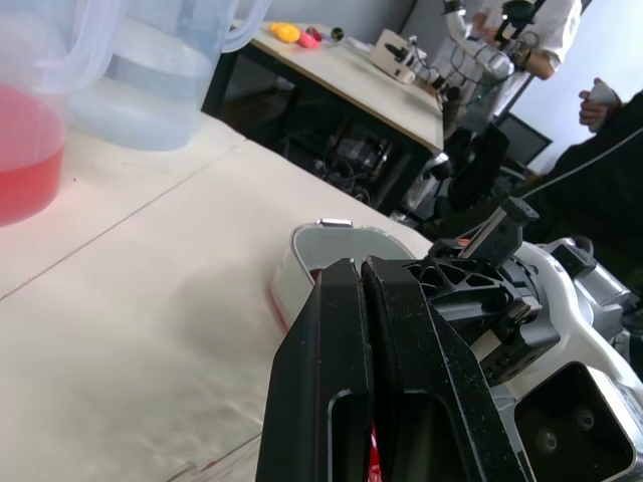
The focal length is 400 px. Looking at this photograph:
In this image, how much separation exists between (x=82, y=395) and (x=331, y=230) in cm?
24.6

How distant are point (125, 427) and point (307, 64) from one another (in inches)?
44.90

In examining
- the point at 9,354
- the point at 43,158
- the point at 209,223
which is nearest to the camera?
the point at 9,354

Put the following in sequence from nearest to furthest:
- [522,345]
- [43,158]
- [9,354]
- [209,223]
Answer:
[522,345] → [9,354] → [43,158] → [209,223]

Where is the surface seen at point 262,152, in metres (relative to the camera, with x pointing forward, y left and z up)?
(0.630, 0.096, 0.139)

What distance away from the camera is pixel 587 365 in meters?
0.149

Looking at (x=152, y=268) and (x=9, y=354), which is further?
(x=152, y=268)

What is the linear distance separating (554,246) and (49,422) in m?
0.293

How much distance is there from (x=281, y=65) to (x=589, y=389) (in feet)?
3.876

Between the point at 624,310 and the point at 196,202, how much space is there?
0.399 meters

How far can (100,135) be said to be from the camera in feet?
1.494

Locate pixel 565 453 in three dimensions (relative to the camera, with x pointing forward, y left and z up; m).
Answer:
(0.136, -0.084, -0.074)

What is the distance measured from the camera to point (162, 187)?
0.444 metres

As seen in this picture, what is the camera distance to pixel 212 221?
1.437 feet

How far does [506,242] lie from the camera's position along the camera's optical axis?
0.156 metres

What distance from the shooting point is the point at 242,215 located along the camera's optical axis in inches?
18.53

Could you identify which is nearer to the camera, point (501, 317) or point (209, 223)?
point (501, 317)

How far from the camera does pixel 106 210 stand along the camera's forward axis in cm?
38.0

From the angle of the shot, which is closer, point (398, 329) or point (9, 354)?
point (398, 329)

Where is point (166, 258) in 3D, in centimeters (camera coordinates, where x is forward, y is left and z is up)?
(36.6, 14.6, -1.7)

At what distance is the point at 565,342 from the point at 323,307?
0.133 metres

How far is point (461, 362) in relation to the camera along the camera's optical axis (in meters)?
0.064

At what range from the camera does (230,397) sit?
288mm
